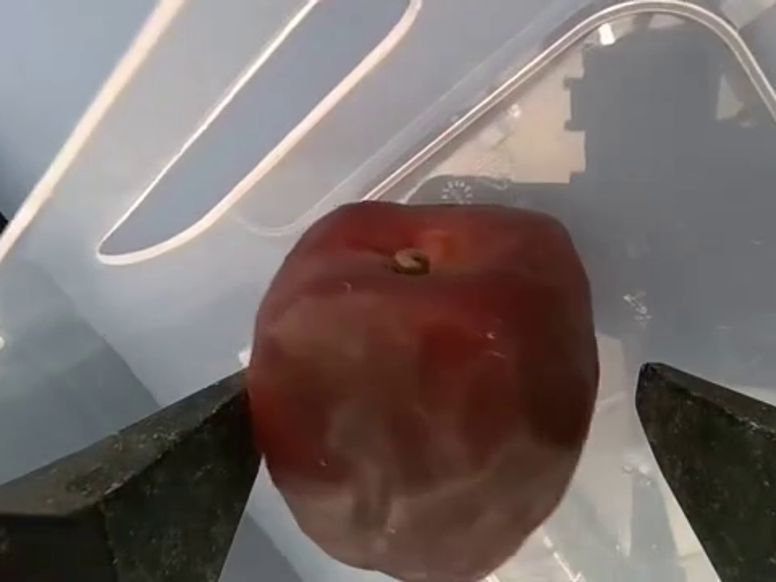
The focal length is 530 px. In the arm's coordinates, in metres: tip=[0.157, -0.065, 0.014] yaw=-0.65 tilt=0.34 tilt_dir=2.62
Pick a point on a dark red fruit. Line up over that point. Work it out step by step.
Dark red fruit: at (422, 403)
Spot straight below the gripper: (466, 386)
Gap right in the picture ≈ 0.001 m
Gap up in the picture ≈ 0.014 m, after correcting for the viewing angle (in raw pixels, the point is below the landing spot)
Picture right, in the arm's axes = (cos(yaw), sin(yaw)) = (cos(-0.65), sin(-0.65)) = (0.796, -0.605)
Picture up, in the arm's axes = (-sin(yaw), cos(yaw)) = (0.605, 0.796)
Move = gap right × picture right + gap up × picture up = 0.001 × (0.796, -0.605) + 0.014 × (0.605, 0.796) = (0.009, 0.011) m
Target = tip + move = (0.157, -0.065) + (0.009, 0.011) = (0.166, -0.054) m
Length of the move = √(0.009² + 0.011²) = 0.014 m
Already lined up (within 0.02 m)? 0.014 < 0.02, so yes
